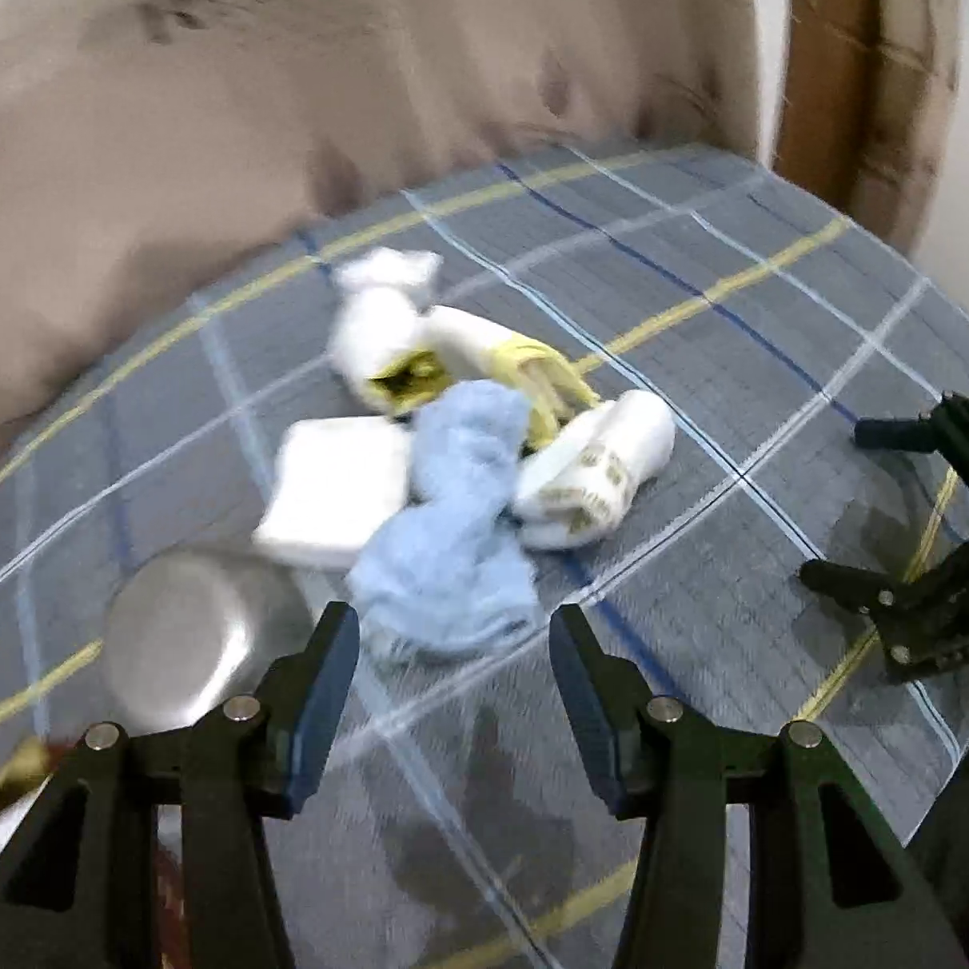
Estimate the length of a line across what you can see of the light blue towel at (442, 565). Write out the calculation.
Real size ≈ 9.9 cm
Edges: (434, 400), (447, 654)
Size in the image = √((447 - 434)² + (654 - 400)²) = 254 px
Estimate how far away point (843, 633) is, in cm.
16.6
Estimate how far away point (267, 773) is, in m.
0.064
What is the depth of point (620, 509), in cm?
17.2
